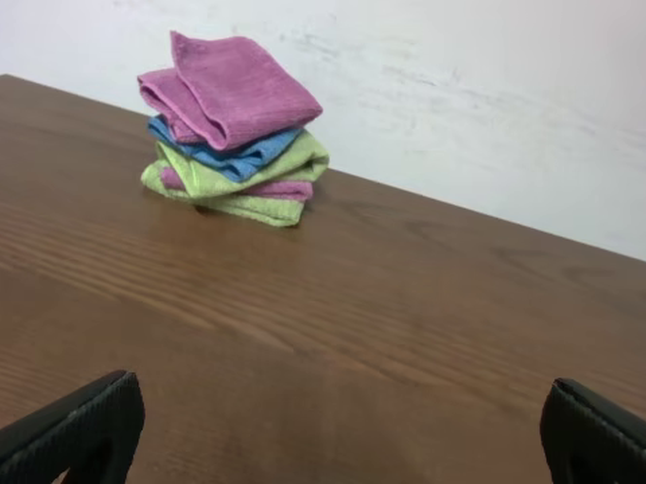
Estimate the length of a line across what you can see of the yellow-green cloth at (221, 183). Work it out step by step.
Actual size ≈ 17.5 cm
Opposite edges: (150, 189), (318, 176)
Size in pixels = √((318 − 150)² + (189 − 176)²) = 169 px
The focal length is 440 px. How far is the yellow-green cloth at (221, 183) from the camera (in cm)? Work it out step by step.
Distance from the camera = focal length × actual size / size in pixels = 440 × 17.5 / 169 = 45.6 cm
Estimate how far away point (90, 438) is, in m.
0.077
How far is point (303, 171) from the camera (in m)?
0.471
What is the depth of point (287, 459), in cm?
25.6
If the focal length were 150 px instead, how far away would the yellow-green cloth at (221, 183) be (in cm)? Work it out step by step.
Distance from the camera = focal length × actual size / size in pixels = 150 × 17.5 / 169 = 15.5 cm
